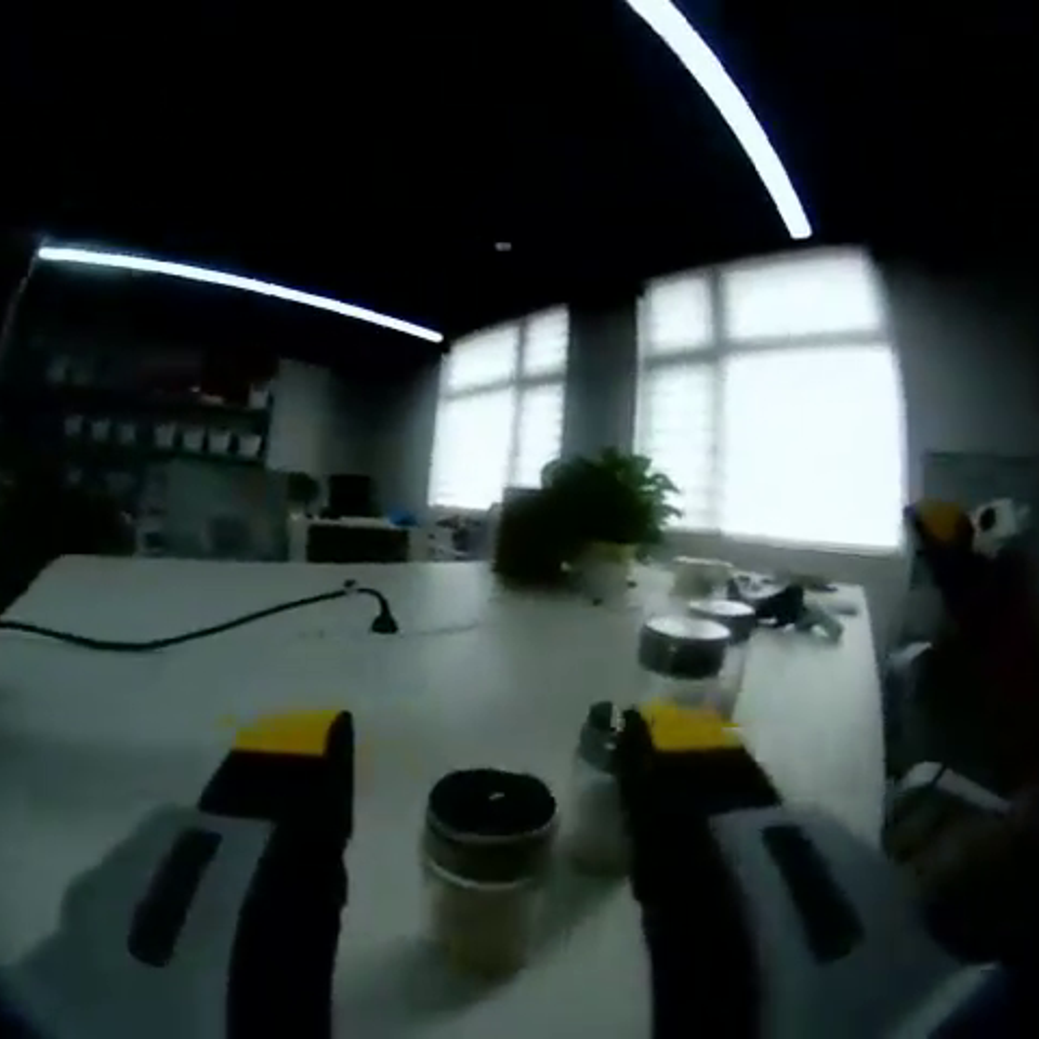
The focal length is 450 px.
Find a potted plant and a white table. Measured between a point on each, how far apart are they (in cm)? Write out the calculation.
Potted plant: at (600, 511), depth ≈ 111.3 cm
White table: at (133, 715), depth ≈ 24.3 cm
Gap across the image ≈ 57.5 cm
Depth gap = 111.3 - 24.3 = 87.0 cm
Distance = √(gap across the image² + depth gap²) = √(57.5² + 87.0²) = 104.3 cm
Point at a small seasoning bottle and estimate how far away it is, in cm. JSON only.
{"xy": [488, 858], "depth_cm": 11.0}
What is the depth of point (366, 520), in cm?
334.8
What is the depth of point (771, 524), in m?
2.25
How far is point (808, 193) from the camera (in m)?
1.72
